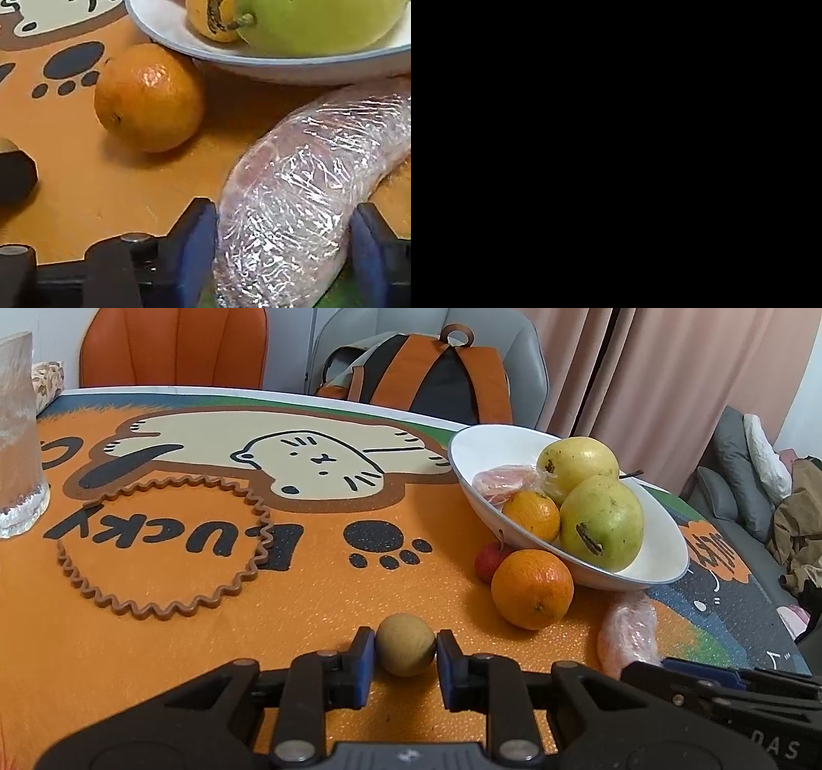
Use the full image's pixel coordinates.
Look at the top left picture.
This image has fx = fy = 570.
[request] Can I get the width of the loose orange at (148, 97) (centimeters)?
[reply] ~4.2 centimeters
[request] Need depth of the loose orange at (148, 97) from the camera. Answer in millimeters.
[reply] ~198 millimeters
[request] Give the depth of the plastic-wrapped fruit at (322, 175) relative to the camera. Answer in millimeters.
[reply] ~151 millimeters
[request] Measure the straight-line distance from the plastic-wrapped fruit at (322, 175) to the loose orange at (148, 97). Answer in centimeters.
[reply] ~7.7 centimeters
